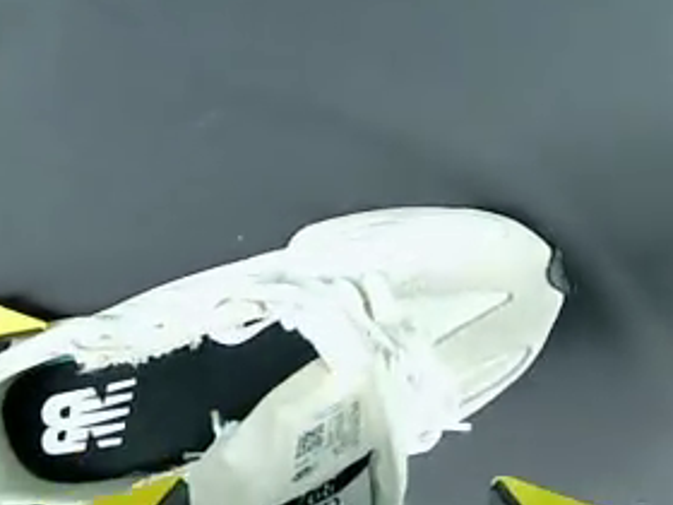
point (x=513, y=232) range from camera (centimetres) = 20.1
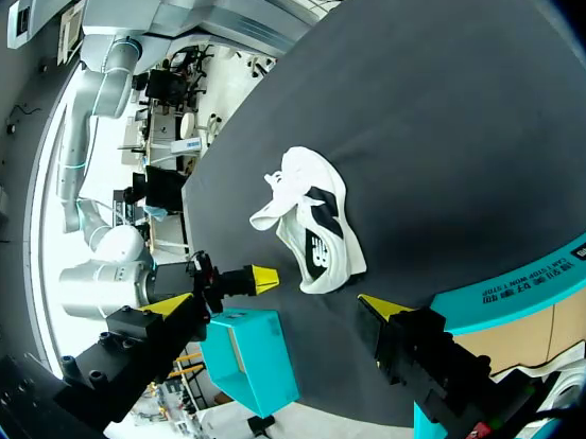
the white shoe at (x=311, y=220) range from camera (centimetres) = 35.9
